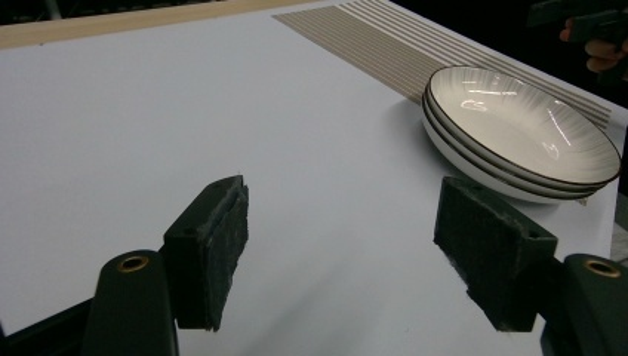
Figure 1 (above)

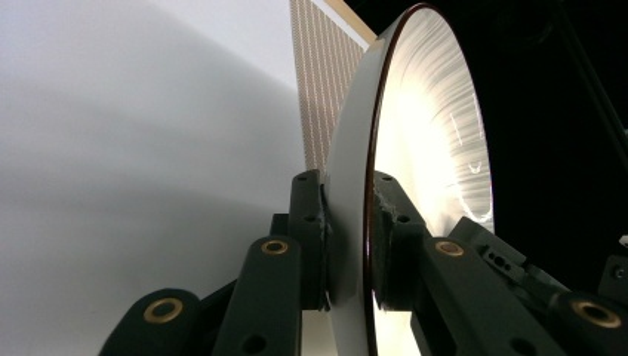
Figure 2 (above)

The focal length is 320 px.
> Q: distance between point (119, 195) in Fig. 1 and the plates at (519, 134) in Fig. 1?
38.5 cm
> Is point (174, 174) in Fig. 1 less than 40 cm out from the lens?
yes
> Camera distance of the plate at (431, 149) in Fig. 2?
21.5 cm
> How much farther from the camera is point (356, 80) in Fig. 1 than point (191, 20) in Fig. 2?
17.1 cm
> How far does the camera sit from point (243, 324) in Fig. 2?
5.1 cm
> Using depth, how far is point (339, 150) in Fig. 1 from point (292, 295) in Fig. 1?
14.5 cm
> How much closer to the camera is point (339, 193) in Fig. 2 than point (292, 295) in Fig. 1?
10.3 cm
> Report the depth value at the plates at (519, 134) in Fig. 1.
35.0 cm
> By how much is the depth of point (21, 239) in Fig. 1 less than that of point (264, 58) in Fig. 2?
8.7 cm
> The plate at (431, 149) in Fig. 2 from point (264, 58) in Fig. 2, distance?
15.5 cm
